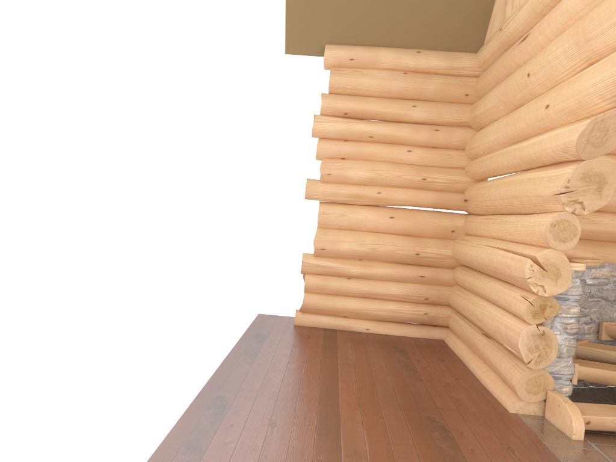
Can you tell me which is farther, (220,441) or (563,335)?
(563,335)

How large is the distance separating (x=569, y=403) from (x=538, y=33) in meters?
3.71

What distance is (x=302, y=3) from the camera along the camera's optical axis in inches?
308

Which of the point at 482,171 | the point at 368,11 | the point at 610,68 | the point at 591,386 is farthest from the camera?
the point at 368,11

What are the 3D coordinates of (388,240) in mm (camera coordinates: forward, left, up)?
(8186, -1242, -152)

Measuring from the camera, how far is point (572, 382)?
5.30m

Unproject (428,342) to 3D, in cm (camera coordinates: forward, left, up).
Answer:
(795, -180, -166)

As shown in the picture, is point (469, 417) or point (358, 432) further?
point (469, 417)

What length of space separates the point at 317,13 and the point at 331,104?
1.34 meters

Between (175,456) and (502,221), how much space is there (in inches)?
180

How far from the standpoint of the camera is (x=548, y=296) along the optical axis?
5.12 m

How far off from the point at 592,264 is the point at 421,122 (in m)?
3.24

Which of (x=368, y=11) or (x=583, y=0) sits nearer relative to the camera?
(x=583, y=0)

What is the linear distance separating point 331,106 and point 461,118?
6.45 feet

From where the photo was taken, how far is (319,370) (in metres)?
6.04

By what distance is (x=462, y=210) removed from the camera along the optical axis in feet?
27.1

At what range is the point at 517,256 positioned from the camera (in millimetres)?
5385

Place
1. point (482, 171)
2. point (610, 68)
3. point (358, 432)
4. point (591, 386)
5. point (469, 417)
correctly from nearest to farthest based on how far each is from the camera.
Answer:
point (610, 68)
point (358, 432)
point (469, 417)
point (591, 386)
point (482, 171)

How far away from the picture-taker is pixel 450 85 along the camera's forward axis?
26.3ft

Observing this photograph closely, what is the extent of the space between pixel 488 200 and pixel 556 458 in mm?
3413

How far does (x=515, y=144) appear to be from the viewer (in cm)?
604

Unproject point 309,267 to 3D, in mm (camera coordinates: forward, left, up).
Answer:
(8317, -23, -567)

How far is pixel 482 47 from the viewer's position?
7.84m
